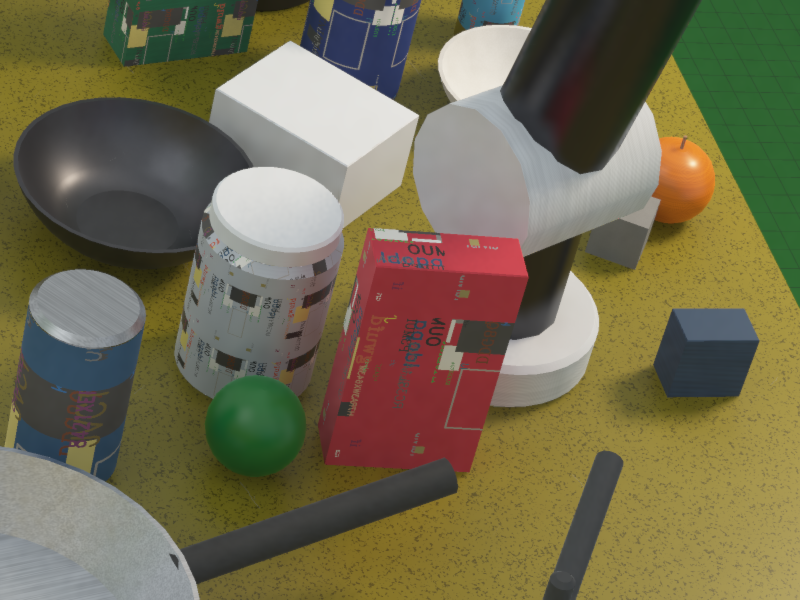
camera-to-box near (421, 348) distance = 5.8 feet
the cube near (624, 236) distance from lens = 6.6 feet
3D dist the block near (706, 352) to the box near (421, 348) = 0.8 feet
depth of the can near (77, 370) = 5.5 feet
sensor-to-block near (706, 352) distance = 6.3 feet
depth reading for the spot at pixel (59, 318) = 5.5 feet
the spot at pixel (758, 410) distance from the spot at pixel (551, 445) = 0.5 feet
